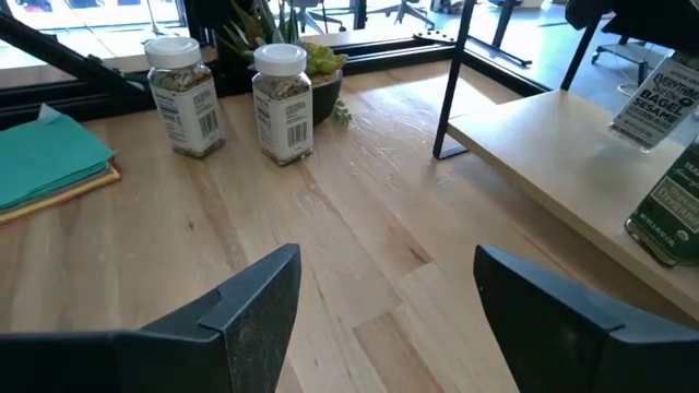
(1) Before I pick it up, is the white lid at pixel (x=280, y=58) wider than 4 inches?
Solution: nope
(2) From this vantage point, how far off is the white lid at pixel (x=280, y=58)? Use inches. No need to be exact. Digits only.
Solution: 12
